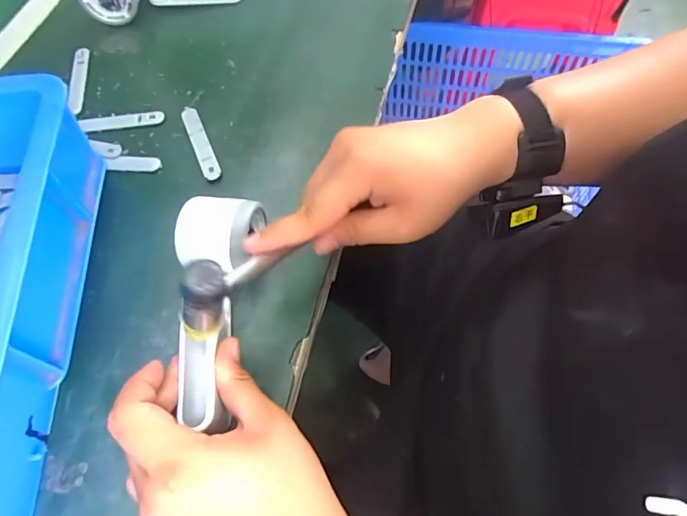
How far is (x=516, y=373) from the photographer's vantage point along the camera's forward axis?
304 millimetres

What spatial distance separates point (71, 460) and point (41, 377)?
0.06 metres

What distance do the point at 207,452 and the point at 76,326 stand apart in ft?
0.61

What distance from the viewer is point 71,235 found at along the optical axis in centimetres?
36.3

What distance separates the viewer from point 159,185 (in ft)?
1.35

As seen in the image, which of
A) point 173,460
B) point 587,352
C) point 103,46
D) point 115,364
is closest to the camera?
point 173,460

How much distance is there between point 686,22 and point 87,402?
1982 millimetres

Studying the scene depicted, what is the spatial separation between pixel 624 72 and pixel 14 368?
0.47m

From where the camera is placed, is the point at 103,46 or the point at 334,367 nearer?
the point at 103,46

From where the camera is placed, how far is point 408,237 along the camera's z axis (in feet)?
1.03

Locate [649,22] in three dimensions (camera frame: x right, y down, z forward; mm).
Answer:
(993, -766, 1502)

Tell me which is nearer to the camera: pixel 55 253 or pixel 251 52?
pixel 55 253

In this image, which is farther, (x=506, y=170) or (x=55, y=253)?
(x=55, y=253)

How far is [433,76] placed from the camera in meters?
1.10

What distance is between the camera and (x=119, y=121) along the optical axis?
447mm

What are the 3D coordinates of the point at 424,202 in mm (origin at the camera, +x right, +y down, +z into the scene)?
(53, -36, 299)

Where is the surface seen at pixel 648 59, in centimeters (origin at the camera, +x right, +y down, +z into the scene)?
(22.6, -14.8, 34.3)

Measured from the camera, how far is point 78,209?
37.7 cm

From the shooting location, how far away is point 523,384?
0.30 m

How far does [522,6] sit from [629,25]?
2.569 feet

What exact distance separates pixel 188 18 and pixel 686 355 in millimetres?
544

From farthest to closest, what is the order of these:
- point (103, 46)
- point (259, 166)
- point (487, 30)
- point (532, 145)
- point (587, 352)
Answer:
point (487, 30) > point (103, 46) > point (259, 166) > point (532, 145) > point (587, 352)

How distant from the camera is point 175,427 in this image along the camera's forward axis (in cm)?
23.7
